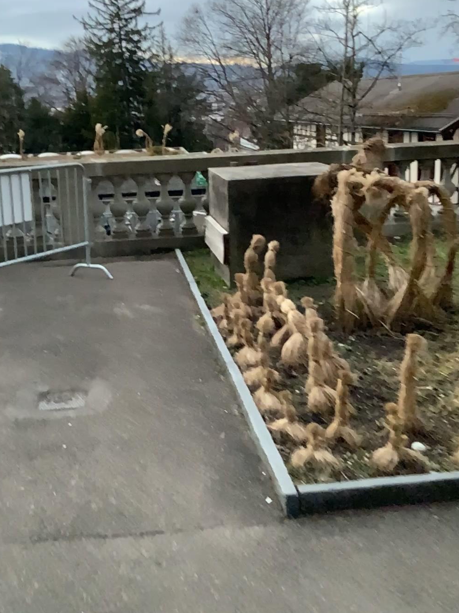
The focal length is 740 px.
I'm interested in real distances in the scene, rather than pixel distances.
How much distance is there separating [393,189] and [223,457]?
237 centimetres

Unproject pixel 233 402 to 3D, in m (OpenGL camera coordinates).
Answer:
(0.02, -0.51, -4.01)

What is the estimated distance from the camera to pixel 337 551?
2644 millimetres

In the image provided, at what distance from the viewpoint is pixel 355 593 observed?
2422 mm

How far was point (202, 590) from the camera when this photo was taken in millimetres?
2447

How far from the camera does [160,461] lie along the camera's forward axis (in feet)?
11.0

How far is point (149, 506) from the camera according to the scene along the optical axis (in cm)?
297

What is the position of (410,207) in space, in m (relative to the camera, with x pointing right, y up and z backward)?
(1.15, 0.63, -4.72)

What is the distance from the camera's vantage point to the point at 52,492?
3074 mm

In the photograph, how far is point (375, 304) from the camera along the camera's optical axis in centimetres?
490

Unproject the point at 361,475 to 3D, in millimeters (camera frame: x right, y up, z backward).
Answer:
(526, -670, -3018)

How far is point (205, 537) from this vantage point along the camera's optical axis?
9.02 feet

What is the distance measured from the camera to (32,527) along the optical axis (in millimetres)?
2810
